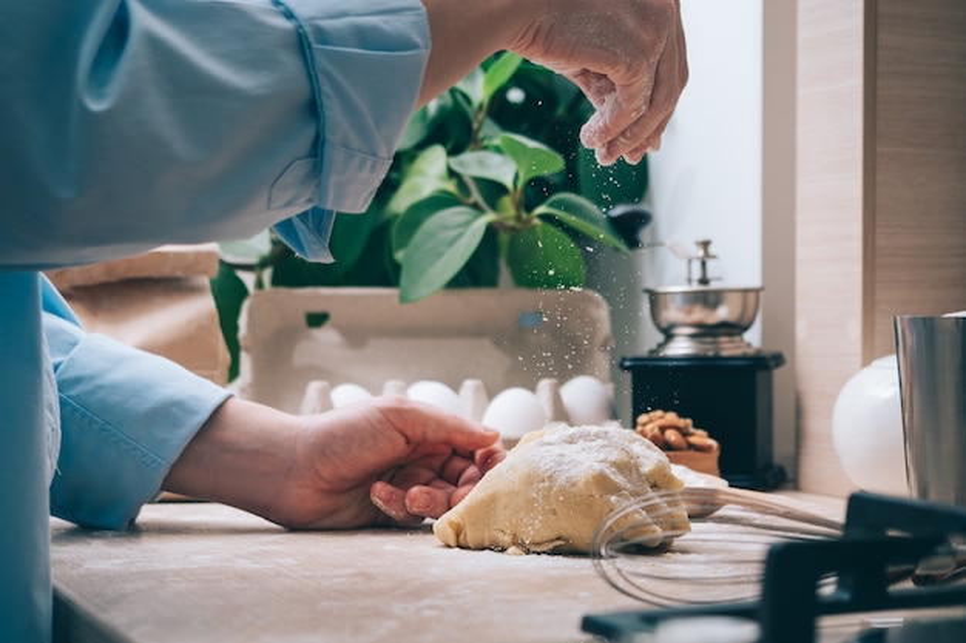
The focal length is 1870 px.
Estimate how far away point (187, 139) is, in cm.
82.6
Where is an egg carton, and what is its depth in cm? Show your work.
Location: (418, 344)
Edges: (243, 347), (613, 341)
Size in the image = sqrt((613 - 243)**2 + (347 - 341)**2) = 370 px
True size ~ 33.2 cm
Depth = focal length * true size / size in the image = 1870 * 33.2 / 370 = 167.8 cm
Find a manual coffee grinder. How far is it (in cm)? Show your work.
Location: (710, 367)
Edges: (667, 244), (753, 488)
Size in the image = sqrt((753 - 667)**2 + (488 - 244)**2) = 259 px
True size ~ 20.7 cm
Depth = focal length * true size / size in the image = 1870 * 20.7 / 259 = 149.5 cm
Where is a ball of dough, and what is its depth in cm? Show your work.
Location: (568, 494)
Edges: (435, 521), (673, 475)
Size in the image = sqrt((673 - 435)**2 + (521 - 475)**2) = 242 px
True size ~ 13.4 cm
Depth = focal length * true size / size in the image = 1870 * 13.4 / 242 = 103.5 cm
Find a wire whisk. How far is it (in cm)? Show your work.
Location: (699, 543)
Edges: (594, 562), (838, 521)
Size in the image = sqrt((838 - 594)**2 + (562 - 521)**2) = 247 px
True size ~ 13.4 cm
Depth = focal length * true size / size in the image = 1870 * 13.4 / 247 = 101.4 cm
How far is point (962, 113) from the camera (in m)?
1.48
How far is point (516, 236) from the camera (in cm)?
180.8
